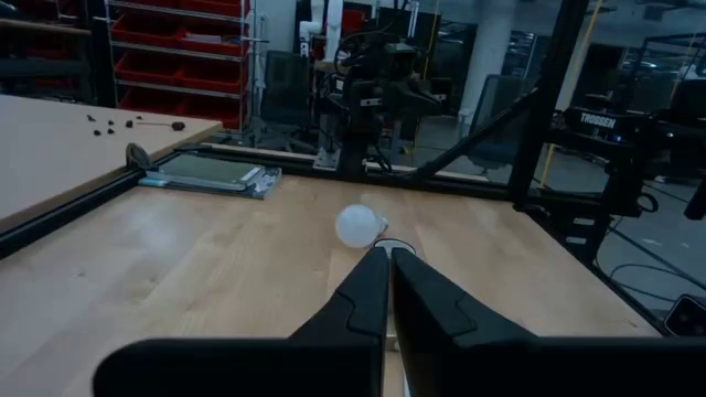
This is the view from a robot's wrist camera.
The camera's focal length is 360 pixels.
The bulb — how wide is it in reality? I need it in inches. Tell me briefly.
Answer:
It's about 2.2 inches across.
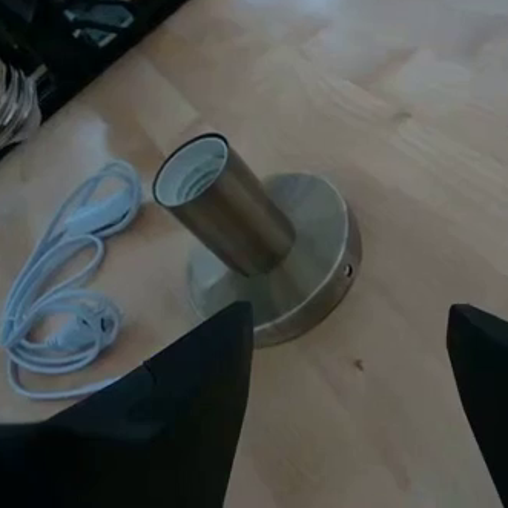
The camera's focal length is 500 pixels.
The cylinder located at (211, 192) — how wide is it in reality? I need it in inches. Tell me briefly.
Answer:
It's about 1.4 inches across.
